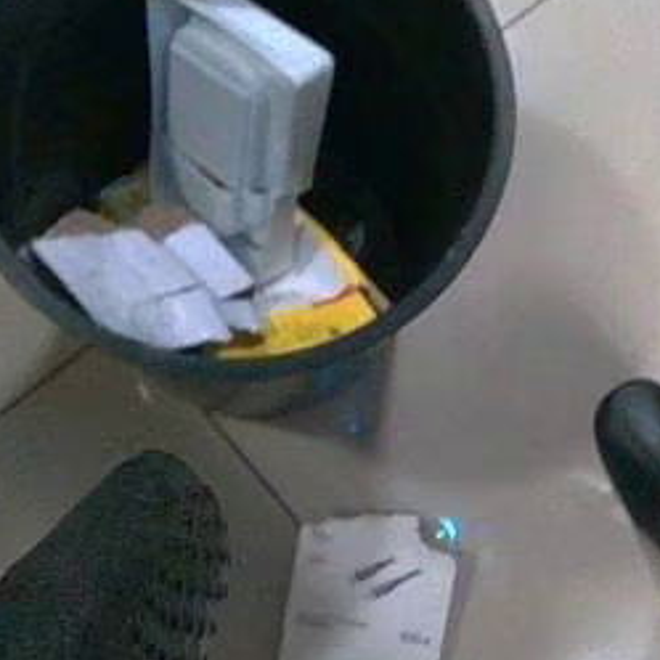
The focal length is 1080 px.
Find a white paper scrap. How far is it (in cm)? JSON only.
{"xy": [375, 605], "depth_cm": 66.1}
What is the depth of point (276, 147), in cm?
56.5
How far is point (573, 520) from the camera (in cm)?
70.0
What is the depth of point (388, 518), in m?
0.669
